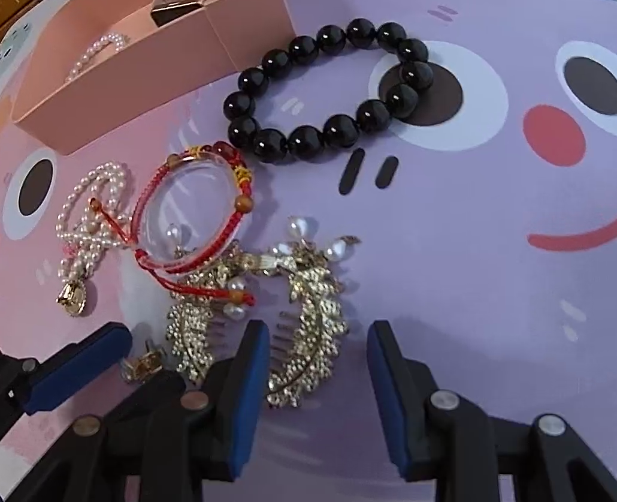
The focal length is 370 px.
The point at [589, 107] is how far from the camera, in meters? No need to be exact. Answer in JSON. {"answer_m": 0.13}
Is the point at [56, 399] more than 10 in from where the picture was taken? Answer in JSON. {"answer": false}
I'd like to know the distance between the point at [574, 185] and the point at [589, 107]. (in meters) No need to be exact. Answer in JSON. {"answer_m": 0.05}
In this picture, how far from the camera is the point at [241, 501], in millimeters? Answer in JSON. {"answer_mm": 124}
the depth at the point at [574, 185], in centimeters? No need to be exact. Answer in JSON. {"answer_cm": 13}
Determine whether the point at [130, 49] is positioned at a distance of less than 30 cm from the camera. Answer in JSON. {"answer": true}
